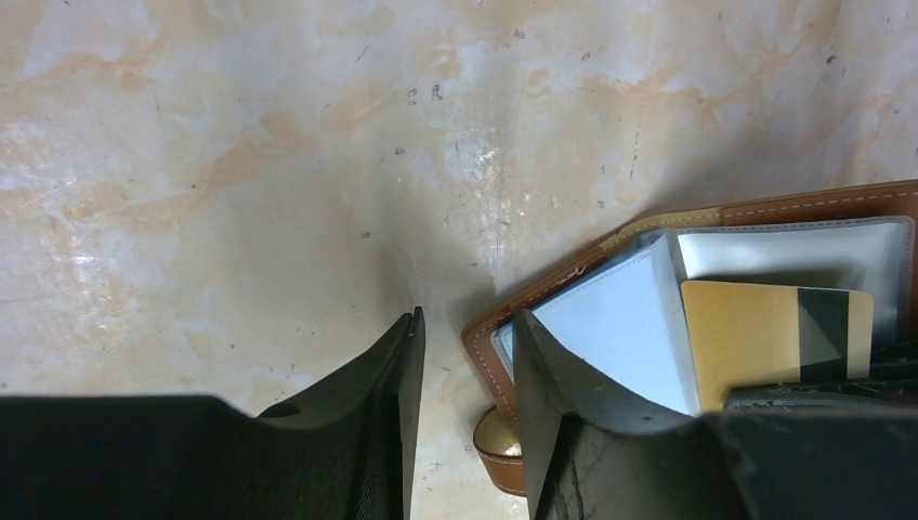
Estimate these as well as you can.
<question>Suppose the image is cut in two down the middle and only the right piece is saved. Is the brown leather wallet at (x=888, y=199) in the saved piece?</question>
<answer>Yes</answer>
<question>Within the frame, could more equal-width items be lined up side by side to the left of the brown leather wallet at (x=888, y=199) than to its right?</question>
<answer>Yes</answer>
